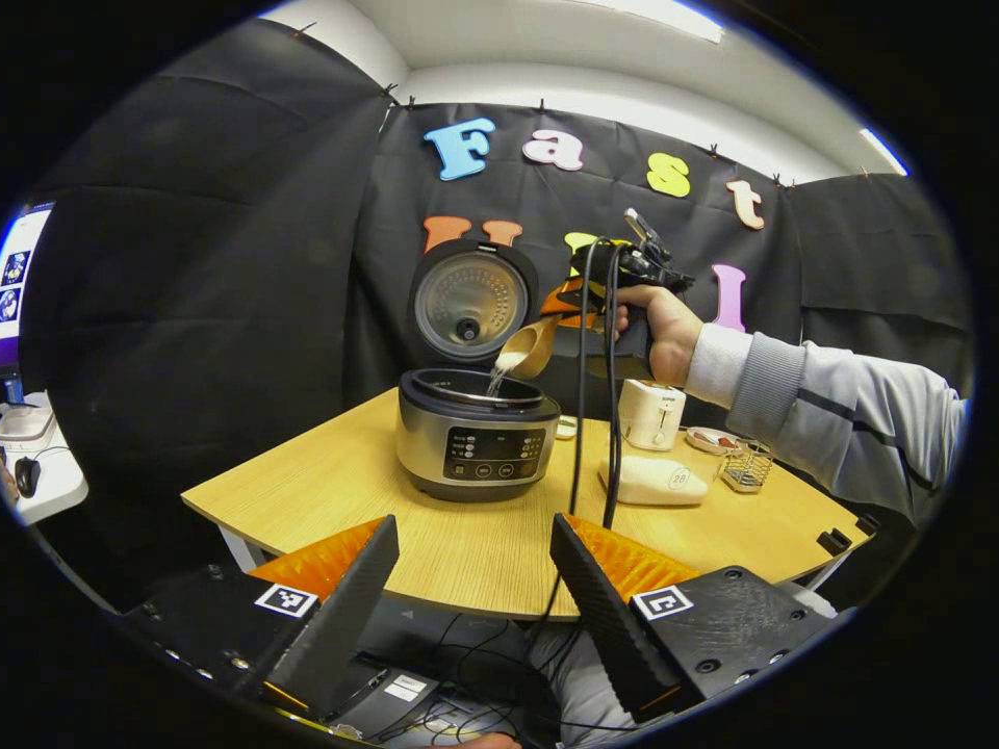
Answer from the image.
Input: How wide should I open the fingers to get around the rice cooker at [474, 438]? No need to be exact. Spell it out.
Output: one hundred ninety-five millimetres
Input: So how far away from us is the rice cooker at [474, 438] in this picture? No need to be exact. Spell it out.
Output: three hundred sixty-three millimetres
